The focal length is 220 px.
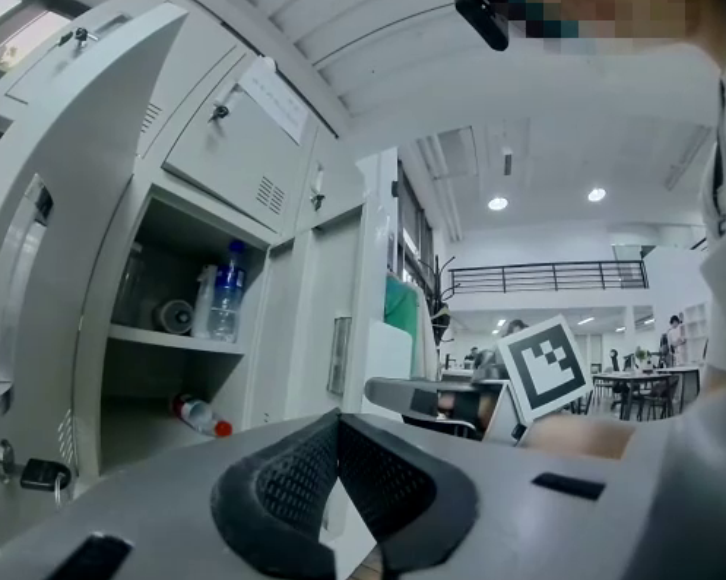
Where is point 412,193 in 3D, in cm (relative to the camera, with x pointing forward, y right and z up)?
(492.0, 117.2, 223.2)

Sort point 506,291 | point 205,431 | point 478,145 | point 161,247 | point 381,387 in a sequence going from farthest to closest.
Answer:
point 506,291, point 478,145, point 161,247, point 205,431, point 381,387

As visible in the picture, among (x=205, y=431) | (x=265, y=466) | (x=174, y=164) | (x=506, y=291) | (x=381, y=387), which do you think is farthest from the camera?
(x=506, y=291)

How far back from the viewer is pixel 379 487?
0.066 m

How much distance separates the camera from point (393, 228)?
242.6cm

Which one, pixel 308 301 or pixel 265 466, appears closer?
pixel 265 466

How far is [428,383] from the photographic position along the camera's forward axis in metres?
0.178

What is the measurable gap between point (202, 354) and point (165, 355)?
139 mm

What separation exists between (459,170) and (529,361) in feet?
18.645

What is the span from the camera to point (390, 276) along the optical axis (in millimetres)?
1526

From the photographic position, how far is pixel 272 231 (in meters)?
0.427

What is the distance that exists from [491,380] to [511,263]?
23.177 feet

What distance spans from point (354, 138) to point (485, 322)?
18.970 feet

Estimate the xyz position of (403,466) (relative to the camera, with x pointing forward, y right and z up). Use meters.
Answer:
(0.059, 0.015, -0.057)

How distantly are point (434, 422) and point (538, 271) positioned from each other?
7195 mm

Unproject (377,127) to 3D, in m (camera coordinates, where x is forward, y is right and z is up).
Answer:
(1.388, 0.127, 1.150)

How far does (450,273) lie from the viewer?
6508 mm

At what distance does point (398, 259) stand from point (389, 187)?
112.1 centimetres

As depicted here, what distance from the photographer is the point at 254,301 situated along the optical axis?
1.397 feet

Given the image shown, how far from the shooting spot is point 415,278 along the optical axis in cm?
428.8

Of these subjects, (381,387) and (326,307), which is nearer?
(381,387)

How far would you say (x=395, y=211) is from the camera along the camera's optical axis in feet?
8.376

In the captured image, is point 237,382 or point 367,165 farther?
point 367,165
